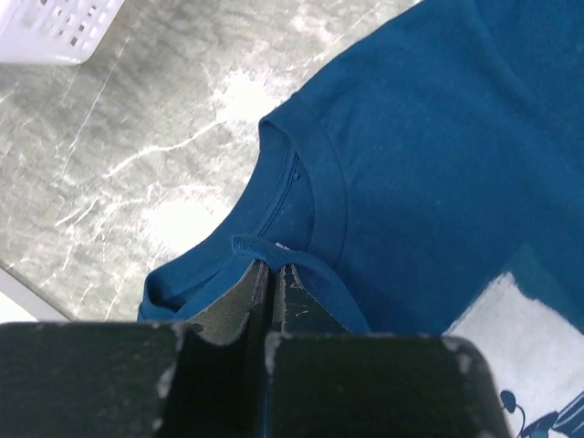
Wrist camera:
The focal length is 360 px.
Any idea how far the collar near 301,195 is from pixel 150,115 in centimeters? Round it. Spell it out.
Twelve centimetres.
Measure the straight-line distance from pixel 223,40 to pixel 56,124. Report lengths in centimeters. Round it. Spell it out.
Fourteen centimetres.
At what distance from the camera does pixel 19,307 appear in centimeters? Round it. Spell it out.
Twenty-six centimetres.
